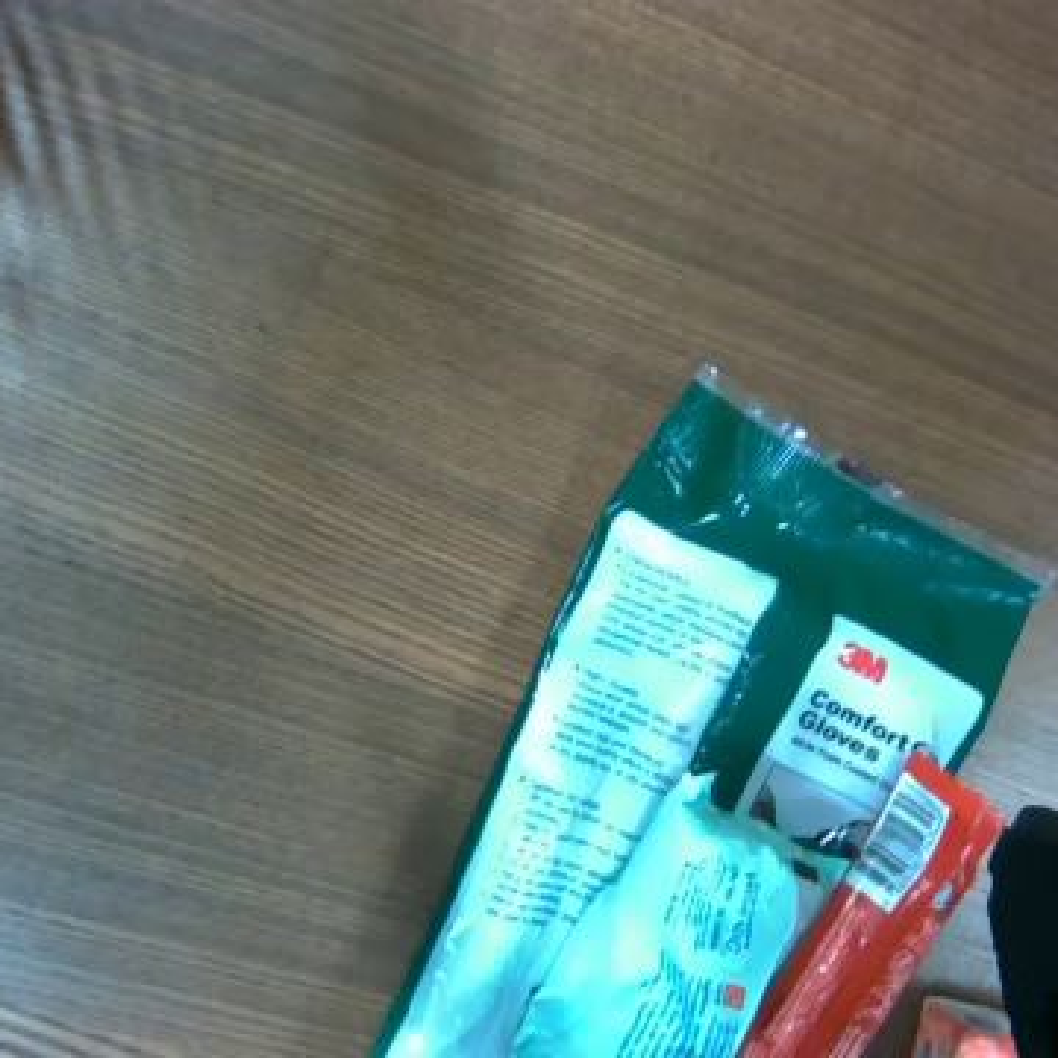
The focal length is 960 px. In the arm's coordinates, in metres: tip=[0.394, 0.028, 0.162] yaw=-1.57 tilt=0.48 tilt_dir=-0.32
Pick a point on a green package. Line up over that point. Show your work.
Green package: at (792, 618)
Going straight down, the gripper lands at: (390, 649)
Offset right in the picture ≈ 0.113 m
Offset up in the picture ≈ 0.010 m
Picture right, in the arm's axes = (cos(yaw), sin(yaw)) = (cos(-1.57), sin(-1.57)) = (0.001, -1.000)
Picture up, in the arm's axes = (-sin(yaw), cos(yaw)) = (1.000, 0.001)
Move = offset right · picture right + offset up · picture up = 0.113 · (0.001, -1.000) + 0.010 · (1.000, 0.001) = (0.010, -0.113) m
Goal = tip + move = (0.394, 0.028) + (0.010, -0.113) = (0.404, -0.085) m
Length of the move = √(0.010² + (-0.113)²) = 0.113 m
Lined up to begin with (within 0.02 m)? 0.113 ≥ 0.02, so no
